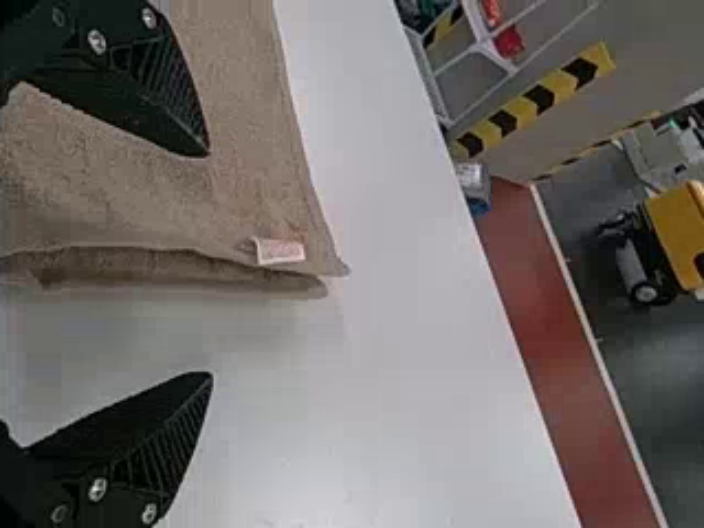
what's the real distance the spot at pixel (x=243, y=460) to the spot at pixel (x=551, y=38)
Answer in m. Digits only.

2.202

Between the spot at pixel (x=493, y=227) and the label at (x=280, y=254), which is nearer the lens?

label at (x=280, y=254)

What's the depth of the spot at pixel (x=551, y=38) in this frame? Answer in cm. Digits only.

194.5

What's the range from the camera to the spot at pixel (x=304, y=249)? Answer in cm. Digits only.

27.0

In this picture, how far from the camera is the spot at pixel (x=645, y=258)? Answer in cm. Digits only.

354.7

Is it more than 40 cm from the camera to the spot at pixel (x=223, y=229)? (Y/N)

N

